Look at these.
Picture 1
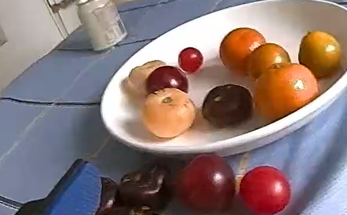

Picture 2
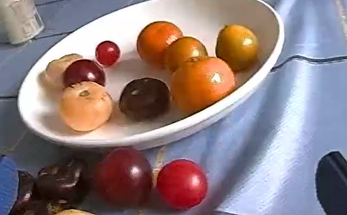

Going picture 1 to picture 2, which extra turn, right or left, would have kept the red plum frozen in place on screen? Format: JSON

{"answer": "left"}

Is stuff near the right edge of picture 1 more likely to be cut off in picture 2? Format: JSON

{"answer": "no"}

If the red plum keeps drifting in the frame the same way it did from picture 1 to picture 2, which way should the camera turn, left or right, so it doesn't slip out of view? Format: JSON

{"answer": "left"}

